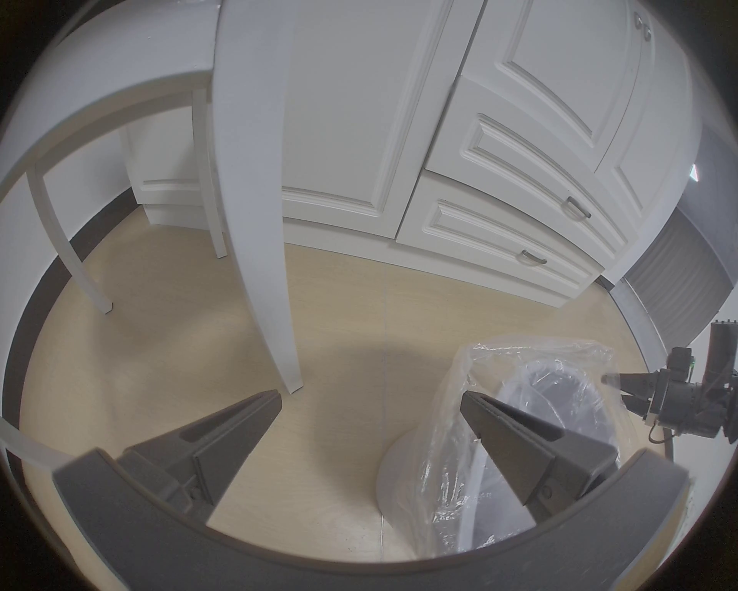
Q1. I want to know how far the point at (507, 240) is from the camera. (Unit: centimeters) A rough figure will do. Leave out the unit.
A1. 43

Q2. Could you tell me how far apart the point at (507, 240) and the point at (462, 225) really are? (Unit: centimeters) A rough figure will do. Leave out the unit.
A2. 14

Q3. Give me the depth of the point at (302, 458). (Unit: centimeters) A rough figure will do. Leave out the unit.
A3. 23

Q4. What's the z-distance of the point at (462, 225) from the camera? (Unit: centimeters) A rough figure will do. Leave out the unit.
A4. 42

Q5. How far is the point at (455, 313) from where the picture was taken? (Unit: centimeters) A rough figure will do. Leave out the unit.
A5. 48

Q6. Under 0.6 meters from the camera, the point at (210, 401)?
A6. Yep.

